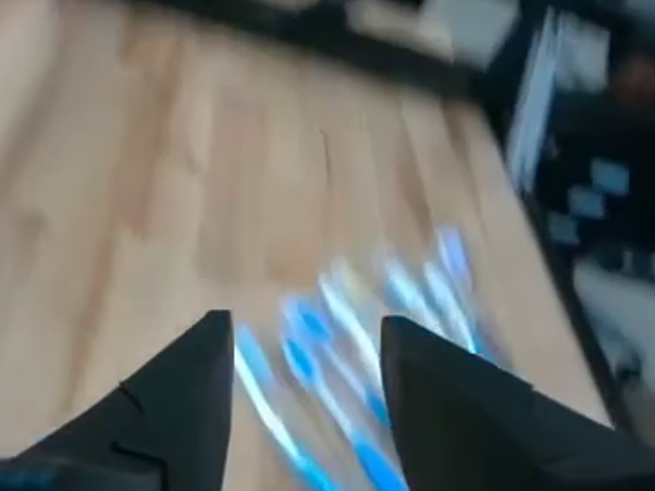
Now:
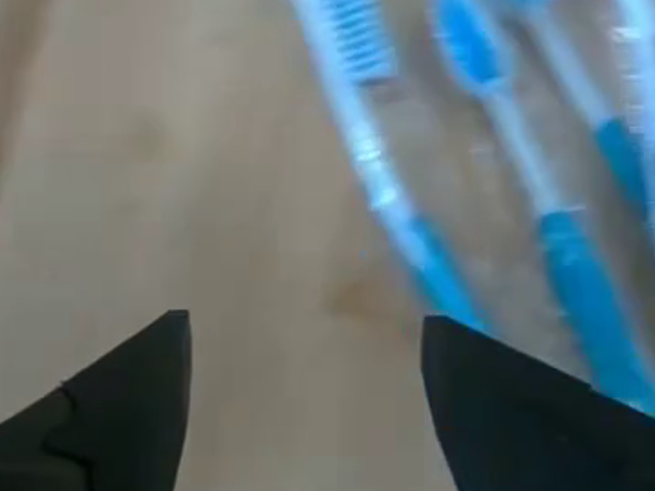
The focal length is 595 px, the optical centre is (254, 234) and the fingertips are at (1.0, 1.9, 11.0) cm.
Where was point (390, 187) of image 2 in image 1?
[282, 429]
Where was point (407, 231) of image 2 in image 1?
[294, 450]
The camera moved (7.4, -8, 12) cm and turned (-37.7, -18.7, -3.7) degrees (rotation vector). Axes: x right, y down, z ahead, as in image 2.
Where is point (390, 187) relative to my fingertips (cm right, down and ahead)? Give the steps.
Same point in image 1: (282, 429)
Lens distortion: small
Corrected for the turn = (282, 429) rotated by (37.7, 18.7, 3.7) degrees = (495, 27)
Shift in y = 27 − 187 = -160 px
Pixels from centre = 27 − 234 = -207 px
Depth = (focal length × move down − pixels from centre × move ahead) ÷ shift = (595 × (-8) − (-207) × 12) ÷ (-160) = (-4760 − (-2484)) ÷ (-160) = -2276 ÷ (-160) = 14.2 cm
Right of the camera = (x − centre x) × depth ÷ focal length = (390 − 254) × 14.2 ÷ 595 = 3.2 cm
Down from the camera = (y − centre y) × depth ÷ focal length = (187 − 234) × 14.2 ÷ 595 = -1.1 cm
From the fingertips = (right, down, depth) − fingertips = (3.2, -1.1, 14.2) − (1.0, 1.9, 11.0) = (2.2, -3.0, 3.2) cm
Would the fingertips close on that exact spot? no
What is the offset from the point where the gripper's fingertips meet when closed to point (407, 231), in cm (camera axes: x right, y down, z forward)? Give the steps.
Same point in image 1: (294, 450)
Lens distortion: small
Corrected for the turn = (294, 450) rotated by (37.7, 18.7, 3.7) degrees = (504, 50)
Shift in y = 50 − 231 = -181 px
Pixels from centre = 50 − 234 = -184 px
Depth = (focal length × move down − pixels from centre × move ahead) ÷ shift = (595 × (-8) − (-184) × 12) ÷ (-181) = (-4760 − (-2208)) ÷ (-181) = -2552 ÷ (-181) = 14.1 cm
Right of the camera = (x − centre x) × depth ÷ focal length = (407 − 254) × 14.1 ÷ 595 = 3.6 cm
Down from the camera = (y − centre y) × depth ÷ focal length = (231 − 234) × 14.1 ÷ 595 = -0.1 cm
From the fingertips = (right, down, depth) − fingertips = (3.6, -0.1, 14.1) − (1.0, 1.9, 11.0) = (2.6, -2.0, 3.1) cm
Would the fingertips close on that exact spot? no
